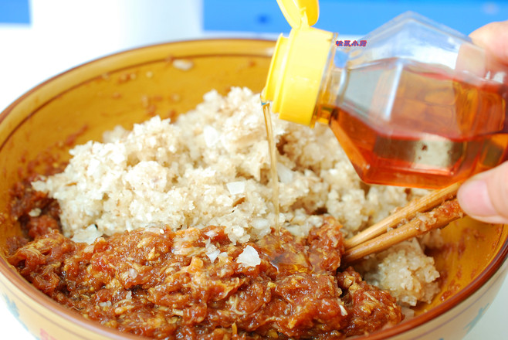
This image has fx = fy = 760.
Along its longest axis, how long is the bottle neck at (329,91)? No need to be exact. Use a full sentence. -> The overall length of the bottle neck at (329,91) works out to 3cm.
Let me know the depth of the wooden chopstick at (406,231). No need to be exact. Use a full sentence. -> The depth of the wooden chopstick at (406,231) is 37cm.
